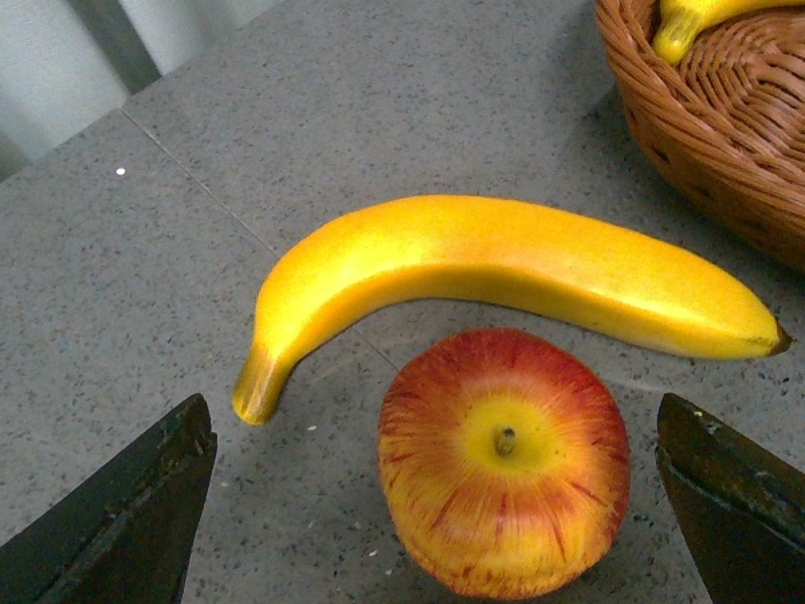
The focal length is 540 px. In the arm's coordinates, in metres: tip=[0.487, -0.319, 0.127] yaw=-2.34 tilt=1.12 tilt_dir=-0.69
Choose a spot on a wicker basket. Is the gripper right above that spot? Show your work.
Wicker basket: at (717, 120)
Spot straight below the gripper: (432, 457)
Offset right in the image ≈ 0.101 m
Offset up in the image ≈ 0.107 m
Image right, in the arm's axes = (cos(yaw), sin(yaw)) = (cos(-2.34), sin(-2.34)) = (-0.696, -0.718)
Image up, in the arm's axes = (-sin(yaw), cos(yaw)) = (0.718, -0.696)
Move = offset right × image right + offset up × image up = 0.101 × (-0.696, -0.718) + 0.107 × (0.718, -0.696) = (0.007, -0.147) m
New position = tip + move = (0.487, -0.319) + (0.007, -0.147) = (0.494, -0.466) m
Length of the move = √(0.007² + (-0.147)²) = 0.147 m
Lined up (within 0.02 m)? 0.147 ≥ 0.02, so no
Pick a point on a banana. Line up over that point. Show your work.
Banana: at (544, 261)
Spot straight below the gripper: (432, 457)
Offset right in the image ≈ 0.042 m
Offset up in the image ≈ 0.076 m
Image right, in the arm's axes = (cos(yaw), sin(yaw)) = (cos(-2.34), sin(-2.34)) = (-0.696, -0.718)
Image up, in the arm's axes = (-sin(yaw), cos(yaw)) = (0.718, -0.696)
Move = offset right × image right + offset up × image up = 0.042 × (-0.696, -0.718) + 0.076 × (0.718, -0.696) = (0.025, -0.083) m
New position = tip + move = (0.487, -0.319) + (0.025, -0.083) = (0.512, -0.402) m
Length of the move = √(0.025² + (-0.083)²) = 0.087 m
Lined up to begin with (within 0.02 m)? 0.087 ≥ 0.02, so no
